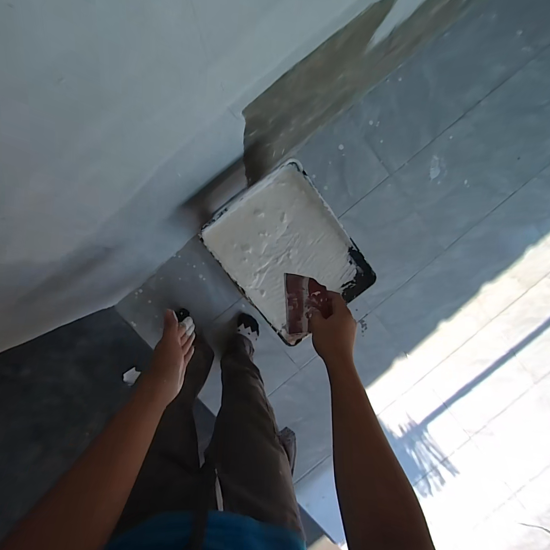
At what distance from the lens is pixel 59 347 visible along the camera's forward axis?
113.8 cm

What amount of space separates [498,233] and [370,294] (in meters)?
0.589

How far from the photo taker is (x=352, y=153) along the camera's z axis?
1152 mm

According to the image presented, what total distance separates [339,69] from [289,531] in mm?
832

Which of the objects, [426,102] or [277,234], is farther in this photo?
[426,102]

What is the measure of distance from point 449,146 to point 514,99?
295 millimetres

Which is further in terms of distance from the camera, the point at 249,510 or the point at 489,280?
the point at 489,280

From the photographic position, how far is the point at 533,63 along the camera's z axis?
1146mm

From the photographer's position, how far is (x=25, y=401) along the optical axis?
46.19 inches

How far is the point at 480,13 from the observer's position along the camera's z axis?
109.6 cm

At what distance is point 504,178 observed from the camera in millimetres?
1203

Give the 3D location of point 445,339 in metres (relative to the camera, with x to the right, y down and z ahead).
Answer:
(0.745, 0.281, 1.270)

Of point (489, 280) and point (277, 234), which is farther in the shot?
point (489, 280)

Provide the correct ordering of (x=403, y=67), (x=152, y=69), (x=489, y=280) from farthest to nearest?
(x=489, y=280)
(x=403, y=67)
(x=152, y=69)

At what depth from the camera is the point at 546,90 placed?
1145 millimetres

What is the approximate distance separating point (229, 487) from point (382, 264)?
3.271 ft

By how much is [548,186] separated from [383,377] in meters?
1.052

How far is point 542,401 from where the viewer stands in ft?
4.398

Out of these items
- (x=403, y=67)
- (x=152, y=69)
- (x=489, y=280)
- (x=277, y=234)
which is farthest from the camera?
(x=489, y=280)

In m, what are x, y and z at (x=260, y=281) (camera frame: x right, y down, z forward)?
(-0.035, 0.016, 0.704)

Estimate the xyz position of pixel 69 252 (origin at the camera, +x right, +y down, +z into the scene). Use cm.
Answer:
(-30.3, -3.3, 42.2)

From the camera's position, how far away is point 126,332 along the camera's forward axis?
1156 mm

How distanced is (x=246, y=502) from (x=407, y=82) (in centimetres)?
139.7
